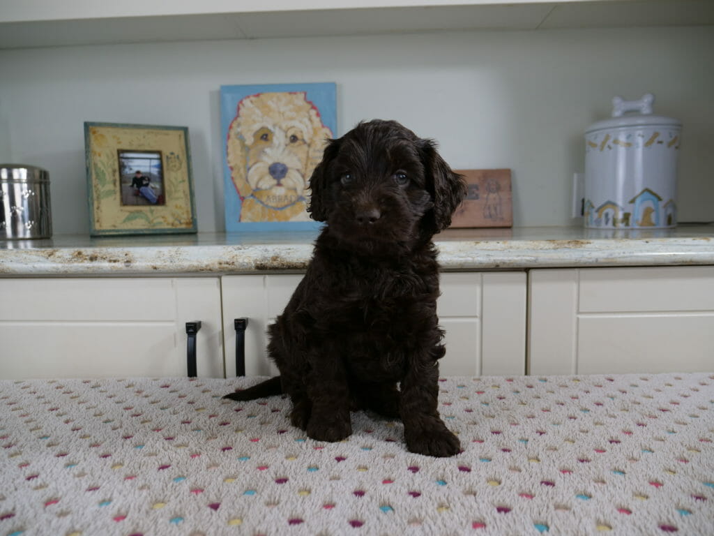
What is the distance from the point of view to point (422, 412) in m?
0.83

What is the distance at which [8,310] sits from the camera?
1241 millimetres

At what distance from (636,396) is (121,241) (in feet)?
4.31

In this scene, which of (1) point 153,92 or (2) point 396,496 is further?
(1) point 153,92

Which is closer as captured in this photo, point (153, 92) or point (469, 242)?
point (469, 242)

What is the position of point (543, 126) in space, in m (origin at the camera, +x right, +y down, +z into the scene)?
(0.65, -0.49, 1.78)

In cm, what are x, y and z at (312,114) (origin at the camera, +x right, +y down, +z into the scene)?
(-15, -53, 176)

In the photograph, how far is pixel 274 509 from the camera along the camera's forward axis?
614 millimetres

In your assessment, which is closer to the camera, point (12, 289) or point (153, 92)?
point (12, 289)

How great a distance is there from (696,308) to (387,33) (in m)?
1.27

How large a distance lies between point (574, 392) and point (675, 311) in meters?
0.39

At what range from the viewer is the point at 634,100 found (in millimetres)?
1622

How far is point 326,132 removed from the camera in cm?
176

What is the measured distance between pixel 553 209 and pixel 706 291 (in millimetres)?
676

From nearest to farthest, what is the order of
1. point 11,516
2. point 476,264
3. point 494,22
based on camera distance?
point 11,516, point 476,264, point 494,22

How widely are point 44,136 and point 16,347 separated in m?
0.93

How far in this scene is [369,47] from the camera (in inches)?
69.9

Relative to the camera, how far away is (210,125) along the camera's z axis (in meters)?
1.81

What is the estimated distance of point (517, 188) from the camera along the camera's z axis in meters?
1.81

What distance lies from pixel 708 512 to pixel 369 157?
0.64 meters

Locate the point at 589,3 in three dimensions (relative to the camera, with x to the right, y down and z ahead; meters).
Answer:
(0.67, -0.77, 1.48)

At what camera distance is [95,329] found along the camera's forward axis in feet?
4.09

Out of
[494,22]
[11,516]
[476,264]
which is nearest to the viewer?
[11,516]
